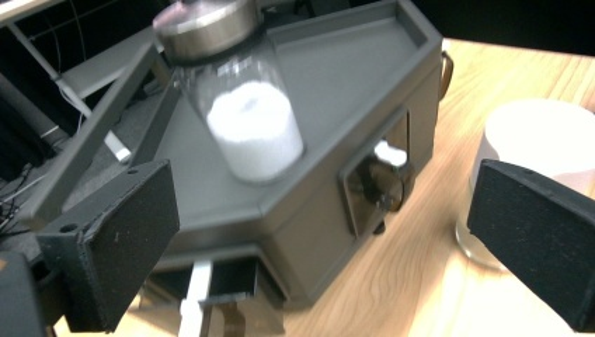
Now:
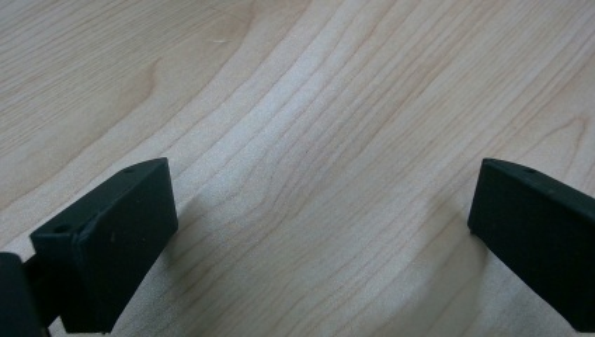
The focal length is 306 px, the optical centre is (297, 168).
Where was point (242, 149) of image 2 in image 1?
out of view
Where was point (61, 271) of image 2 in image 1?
on the gripper
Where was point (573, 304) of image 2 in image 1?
on the gripper
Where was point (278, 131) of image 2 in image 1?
out of view
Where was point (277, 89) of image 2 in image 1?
out of view
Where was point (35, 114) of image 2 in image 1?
out of view
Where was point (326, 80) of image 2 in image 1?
out of view
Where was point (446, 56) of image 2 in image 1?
out of view
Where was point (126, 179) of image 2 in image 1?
on the gripper
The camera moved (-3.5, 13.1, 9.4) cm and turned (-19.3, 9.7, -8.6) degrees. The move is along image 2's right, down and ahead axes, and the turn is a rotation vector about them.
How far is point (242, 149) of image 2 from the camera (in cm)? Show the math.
Same point in image 1: out of view, so can't triangulate
Estimated depth ≈ 11.1 cm
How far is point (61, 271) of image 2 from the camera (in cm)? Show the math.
Same point in image 1: it moves with the camera, so can't triangulate
Estimated depth ≈ 5.3 cm
